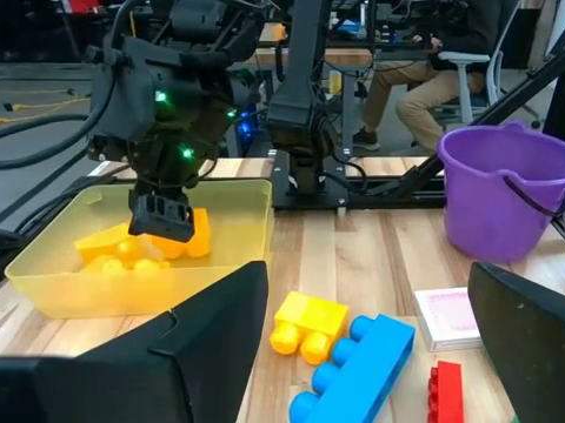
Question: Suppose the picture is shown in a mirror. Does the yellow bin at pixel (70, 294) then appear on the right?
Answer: Yes

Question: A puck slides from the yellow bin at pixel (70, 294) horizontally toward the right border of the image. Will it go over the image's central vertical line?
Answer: Yes

